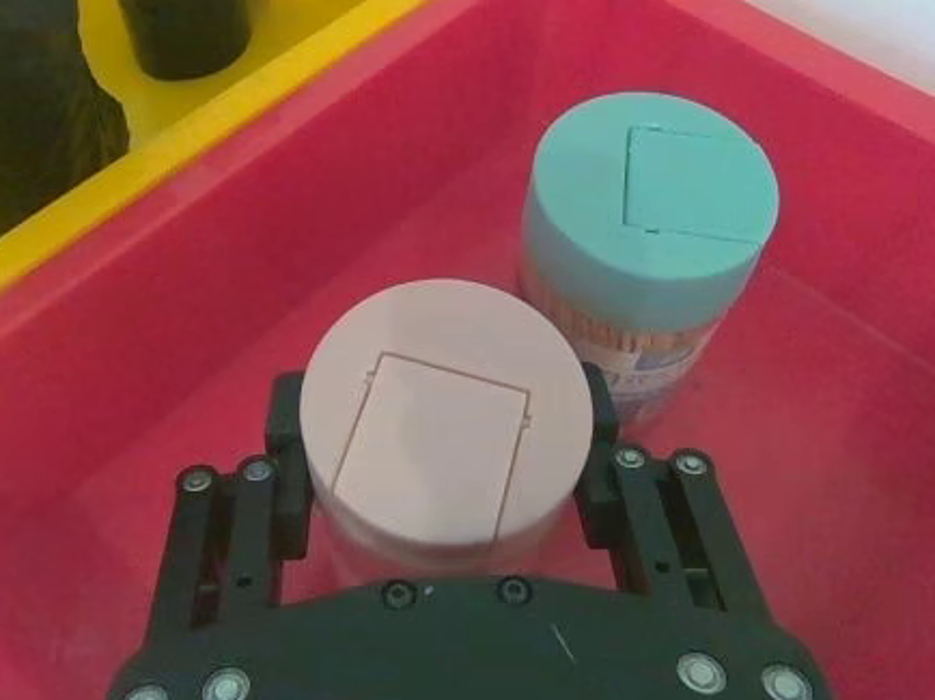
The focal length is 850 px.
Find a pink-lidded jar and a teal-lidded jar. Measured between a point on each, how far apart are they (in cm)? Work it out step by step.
Pink-lidded jar: at (447, 416), depth ≈ 14.4 cm
Teal-lidded jar: at (647, 231), depth ≈ 16.3 cm
Offset in the image plane ≈ 5.1 cm
Depth offset = 16.3 − 14.4 = 1.9 cm
Straight-line distance = √(offset in the image plane² + depth offset²) = √(5.1² + 1.9²) = 5.4 cm
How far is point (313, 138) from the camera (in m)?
0.207
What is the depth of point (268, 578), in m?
0.126
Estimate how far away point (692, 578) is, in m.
0.129
